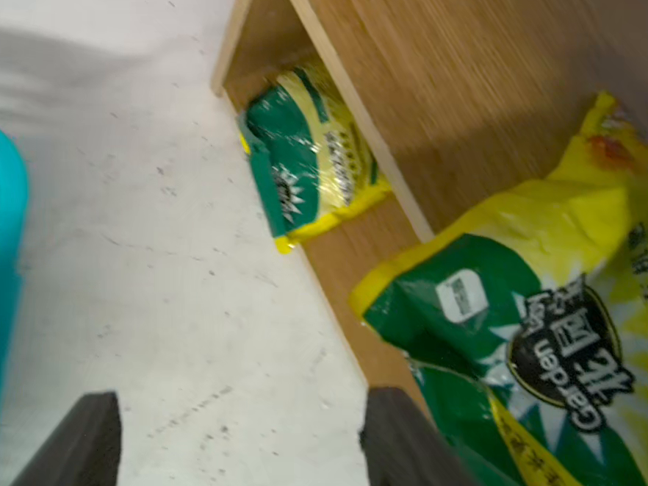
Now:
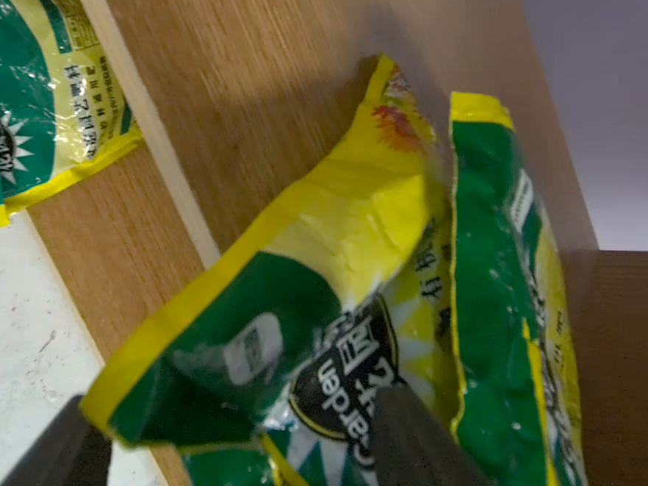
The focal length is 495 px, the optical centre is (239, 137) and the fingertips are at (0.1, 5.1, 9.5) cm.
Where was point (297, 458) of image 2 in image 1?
[517, 411]
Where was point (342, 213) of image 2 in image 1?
[538, 212]
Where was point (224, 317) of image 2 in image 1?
[436, 268]
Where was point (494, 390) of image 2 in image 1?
out of view
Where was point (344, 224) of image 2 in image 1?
[540, 219]
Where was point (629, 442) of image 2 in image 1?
out of view
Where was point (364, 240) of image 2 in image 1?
[559, 232]
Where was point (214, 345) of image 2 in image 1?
[428, 282]
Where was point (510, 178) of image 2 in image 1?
out of view
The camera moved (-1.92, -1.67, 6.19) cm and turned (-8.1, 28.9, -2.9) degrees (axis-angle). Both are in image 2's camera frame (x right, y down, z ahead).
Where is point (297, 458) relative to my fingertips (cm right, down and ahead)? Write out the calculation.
Same point in image 1: (517, 411)
Lens distortion: small
Without the rotation = (517, 411) rotated by (8.1, -28.9, 2.9) degrees = (226, 304)
Shift in y = 304 - 458 = -154 px
Pixels from centre = 304 - 137 = 167 px
Depth = (focal length * move down - pixels from centre * move ahead) / shift = (495 * (-1.67) - 167 * 6.19) / (-154) = (-826.65 - 1033.73) / (-154) = -1860.38 / (-154) = 12.1 cm
Right of the camera ~ 1.4 cm
Down from the camera ~ 7.3 cm
From the fingertips = (right, down, depth) - fingertips = (1.4, 7.3, 12.1) - (0.1, 5.1, 9.5) = (1.3, 2.2, 2.6) cm
Would closing now pinch that exact spot? no
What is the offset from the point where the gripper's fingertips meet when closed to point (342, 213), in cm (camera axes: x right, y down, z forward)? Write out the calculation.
Same point in image 1: (538, 212)
Lens distortion: small
Without the rotation = (538, 212) rotated by (8.1, -28.9, 2.9) degrees = (255, 141)
Shift in x = 255 - 342 = -87 px
Pixels from centre = 255 - 239 = 16 px
Depth = (focal length * move right - pixels from centre * move ahead) / shift = (495 * (-1.92) - 16 * 6.19) / (-87) = (-950.4 - 99.04) / (-87) = -1049.44 / (-87) = 12.1 cm
Right of the camera ~ 2.5 cm
Down from the camera ~ 1.7 cm
From the fingertips = (right, down, depth) - fingertips = (2.5, 1.7, 12.1) - (0.1, 5.1, 9.5) = (2.4, -3.4, 2.6) cm
Would closing now pinch that exact spot? no
